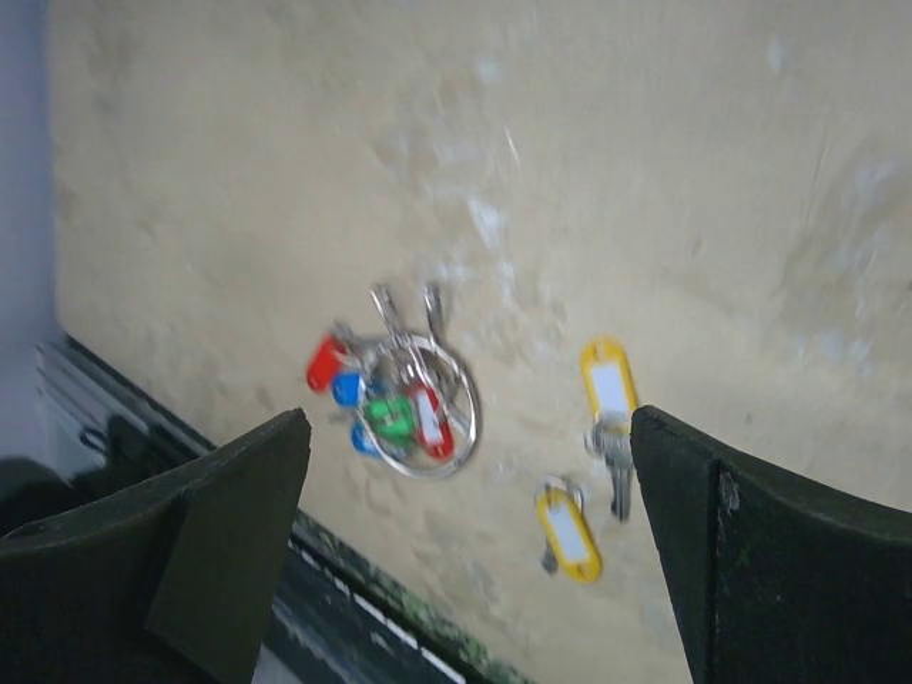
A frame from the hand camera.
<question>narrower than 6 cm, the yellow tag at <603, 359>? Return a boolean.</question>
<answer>True</answer>
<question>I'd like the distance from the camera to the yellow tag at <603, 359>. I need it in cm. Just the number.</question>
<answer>26.6</answer>
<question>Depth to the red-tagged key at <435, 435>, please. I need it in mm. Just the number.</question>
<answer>334</answer>
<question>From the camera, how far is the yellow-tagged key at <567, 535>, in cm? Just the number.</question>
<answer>29.1</answer>
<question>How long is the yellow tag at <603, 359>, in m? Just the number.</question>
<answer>0.036</answer>
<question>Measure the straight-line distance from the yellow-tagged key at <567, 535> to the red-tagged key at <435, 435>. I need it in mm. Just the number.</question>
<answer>95</answer>
